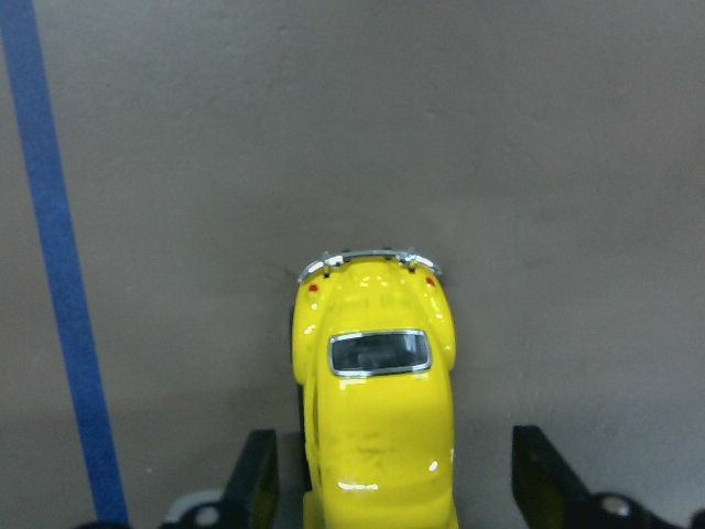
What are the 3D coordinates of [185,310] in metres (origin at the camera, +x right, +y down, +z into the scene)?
(-0.054, 0.015, 0.157)

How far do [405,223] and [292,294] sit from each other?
4.2 centimetres

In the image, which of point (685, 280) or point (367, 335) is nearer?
point (367, 335)

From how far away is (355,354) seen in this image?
131 millimetres

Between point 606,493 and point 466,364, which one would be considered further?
point 466,364

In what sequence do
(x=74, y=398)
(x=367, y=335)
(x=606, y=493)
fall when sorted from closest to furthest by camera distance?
(x=606, y=493) → (x=367, y=335) → (x=74, y=398)

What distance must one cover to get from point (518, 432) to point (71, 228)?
5.67 inches

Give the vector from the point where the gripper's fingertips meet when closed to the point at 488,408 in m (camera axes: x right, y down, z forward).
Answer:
(0.032, -0.011, 0.010)

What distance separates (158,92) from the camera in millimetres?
146

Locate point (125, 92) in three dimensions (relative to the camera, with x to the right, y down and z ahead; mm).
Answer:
(-67, -48, 145)

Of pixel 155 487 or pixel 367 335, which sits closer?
pixel 367 335

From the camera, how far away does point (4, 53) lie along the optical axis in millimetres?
141

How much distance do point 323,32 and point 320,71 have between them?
1.1 cm

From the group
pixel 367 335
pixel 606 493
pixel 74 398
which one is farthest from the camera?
pixel 74 398

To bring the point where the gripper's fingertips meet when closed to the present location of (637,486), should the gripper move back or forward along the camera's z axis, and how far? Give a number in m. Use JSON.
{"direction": "forward", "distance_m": 0.019}

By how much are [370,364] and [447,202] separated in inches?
2.25

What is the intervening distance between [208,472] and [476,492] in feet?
0.310

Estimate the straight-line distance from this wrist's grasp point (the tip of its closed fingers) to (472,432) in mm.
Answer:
29

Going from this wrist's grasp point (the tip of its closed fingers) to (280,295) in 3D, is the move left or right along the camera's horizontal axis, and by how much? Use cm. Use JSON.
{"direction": "left", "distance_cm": 3.5}

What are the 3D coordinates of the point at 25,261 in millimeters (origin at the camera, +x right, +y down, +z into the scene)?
(-99, 0, 151)

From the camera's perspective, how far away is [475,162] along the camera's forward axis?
0.510ft

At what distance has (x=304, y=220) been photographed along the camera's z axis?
155 millimetres

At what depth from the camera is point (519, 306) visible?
0.538 feet

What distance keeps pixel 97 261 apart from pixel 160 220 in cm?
2.3

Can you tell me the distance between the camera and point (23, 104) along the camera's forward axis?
5.67 inches

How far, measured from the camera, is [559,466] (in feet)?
0.403

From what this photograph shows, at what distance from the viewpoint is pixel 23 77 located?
0.143 meters
